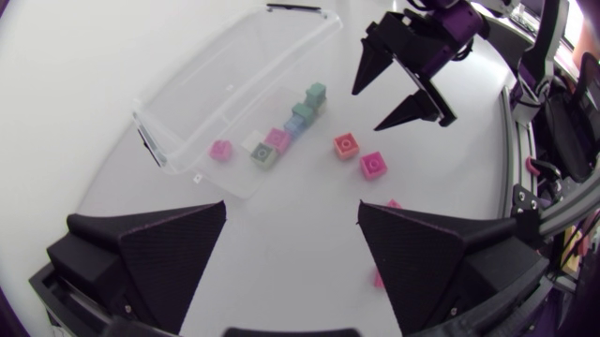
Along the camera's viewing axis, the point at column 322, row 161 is 13 in out.
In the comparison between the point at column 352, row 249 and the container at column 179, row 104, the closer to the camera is the point at column 352, row 249.
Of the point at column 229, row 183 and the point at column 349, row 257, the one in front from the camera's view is the point at column 349, row 257.
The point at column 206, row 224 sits 3 in from the camera.
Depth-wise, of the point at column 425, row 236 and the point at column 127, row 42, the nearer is the point at column 425, row 236.
